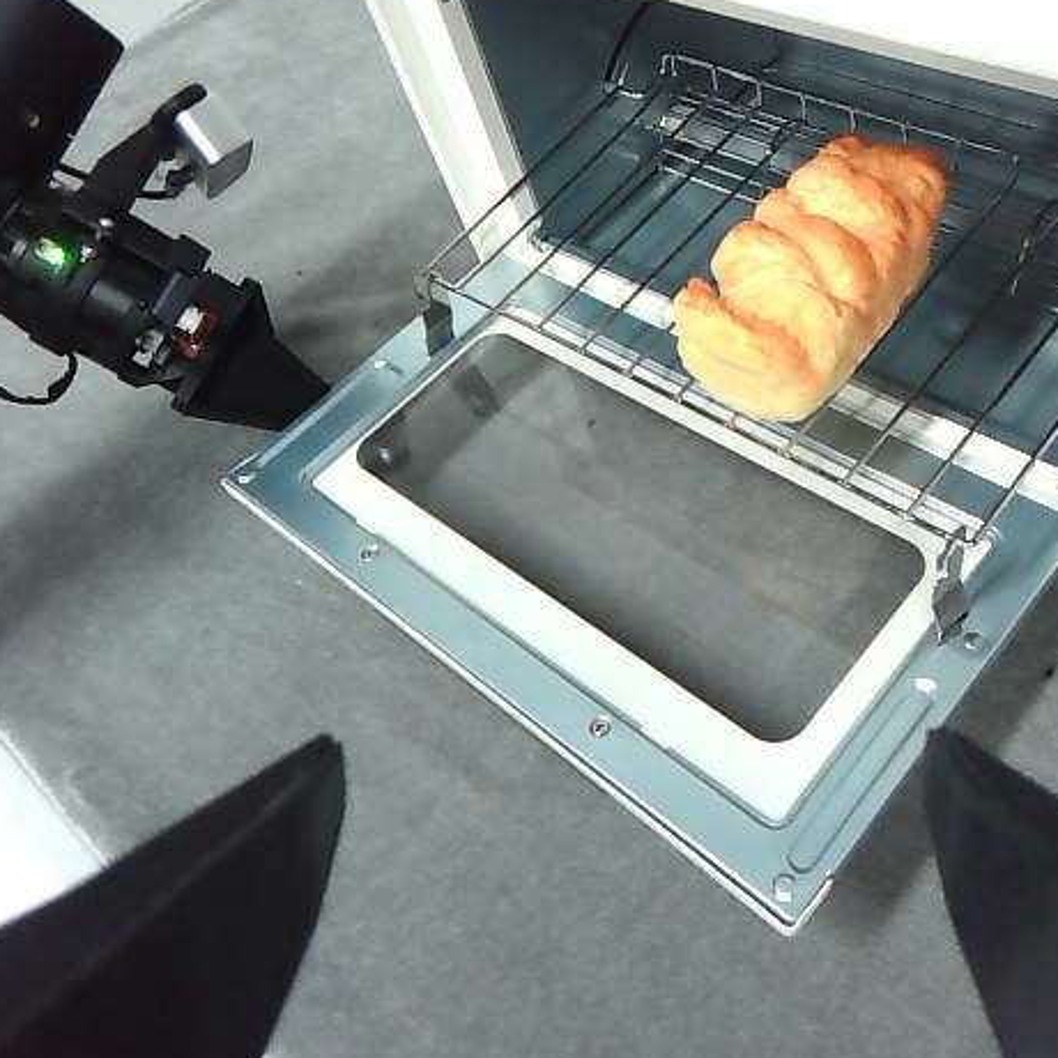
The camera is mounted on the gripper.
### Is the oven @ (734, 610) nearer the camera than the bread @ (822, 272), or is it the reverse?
the bread

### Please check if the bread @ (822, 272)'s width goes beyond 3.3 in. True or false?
false

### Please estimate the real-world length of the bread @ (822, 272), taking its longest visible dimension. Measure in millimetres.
112 mm

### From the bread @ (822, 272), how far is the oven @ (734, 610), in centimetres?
14.1 cm

